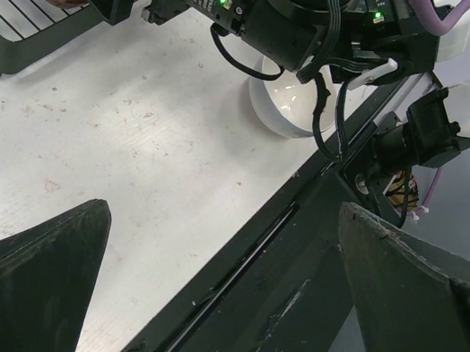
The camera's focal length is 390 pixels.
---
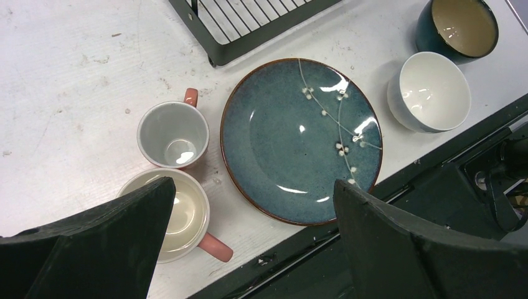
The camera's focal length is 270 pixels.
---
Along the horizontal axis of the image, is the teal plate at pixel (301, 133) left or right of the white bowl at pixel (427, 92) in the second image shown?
left
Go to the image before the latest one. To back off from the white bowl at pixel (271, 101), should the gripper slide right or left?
left
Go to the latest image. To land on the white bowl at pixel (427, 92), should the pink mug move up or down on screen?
up
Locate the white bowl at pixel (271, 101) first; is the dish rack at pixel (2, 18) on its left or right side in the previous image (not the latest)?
left
